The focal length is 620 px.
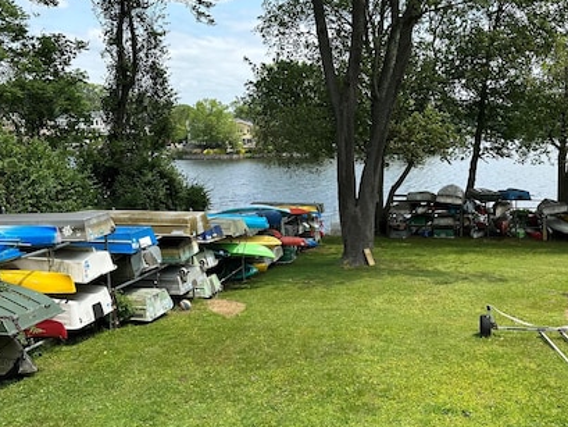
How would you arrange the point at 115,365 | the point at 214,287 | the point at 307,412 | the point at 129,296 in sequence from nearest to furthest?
the point at 307,412 < the point at 115,365 < the point at 129,296 < the point at 214,287

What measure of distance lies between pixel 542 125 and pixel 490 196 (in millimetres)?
3940

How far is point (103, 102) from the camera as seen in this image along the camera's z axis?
20656 mm

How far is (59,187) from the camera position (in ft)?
48.3

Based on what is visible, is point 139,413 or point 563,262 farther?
point 563,262

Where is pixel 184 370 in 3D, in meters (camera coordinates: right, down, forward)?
(-1.26, 1.99, 8.00)

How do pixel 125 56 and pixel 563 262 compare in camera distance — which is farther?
pixel 125 56

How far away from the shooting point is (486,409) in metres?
6.08

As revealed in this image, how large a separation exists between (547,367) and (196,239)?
7.81 meters

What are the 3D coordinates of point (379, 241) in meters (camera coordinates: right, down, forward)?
(3.72, 1.07, 23.88)

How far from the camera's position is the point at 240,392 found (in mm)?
7024

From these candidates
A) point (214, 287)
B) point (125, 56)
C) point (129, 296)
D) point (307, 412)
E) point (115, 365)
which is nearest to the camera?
point (307, 412)

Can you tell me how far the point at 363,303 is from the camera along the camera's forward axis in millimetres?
11836

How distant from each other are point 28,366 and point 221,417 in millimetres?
3227

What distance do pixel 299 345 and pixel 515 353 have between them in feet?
9.68

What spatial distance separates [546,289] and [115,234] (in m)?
8.71

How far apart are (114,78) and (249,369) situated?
1537 centimetres

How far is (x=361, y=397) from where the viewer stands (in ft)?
21.7

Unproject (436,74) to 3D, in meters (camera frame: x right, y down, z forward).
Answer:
(6.23, -5.66, 25.01)

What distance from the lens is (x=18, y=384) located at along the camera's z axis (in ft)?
25.6

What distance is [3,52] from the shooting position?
55.9 feet

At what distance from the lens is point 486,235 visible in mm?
24880

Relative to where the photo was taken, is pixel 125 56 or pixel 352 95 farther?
pixel 125 56
